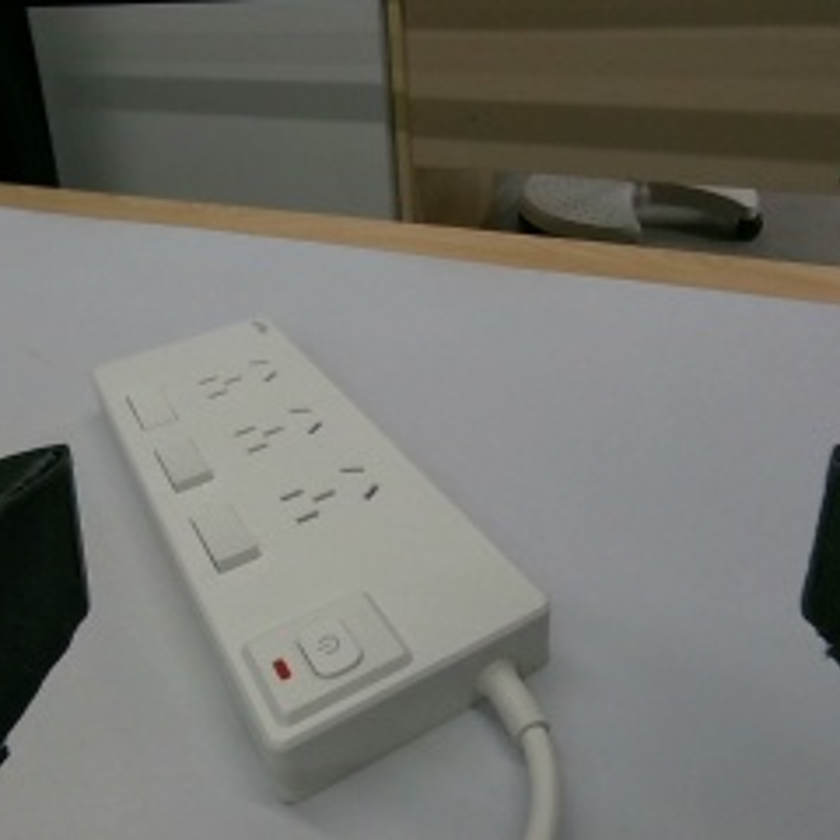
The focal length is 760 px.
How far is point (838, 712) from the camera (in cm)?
20.5
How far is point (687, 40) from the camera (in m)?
1.25
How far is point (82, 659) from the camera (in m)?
0.24
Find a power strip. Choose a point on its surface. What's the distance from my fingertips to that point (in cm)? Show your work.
Where the fingertips would meet: pixel (432, 478), depth ≈ 11.2 cm
Power strip: pixel (309, 565), depth ≈ 22.9 cm
Forward = object depth - fingertip depth = 22.9 - 11.2 = 11.7 cm
Right of the fingertips ≈ -2.8 cm
Down from the fingertips ≈ 3.5 cm
Distance = √(forward² + right² + down²) = √(11.7² + (-2.8)² + 3.5²) = 12.5 cm
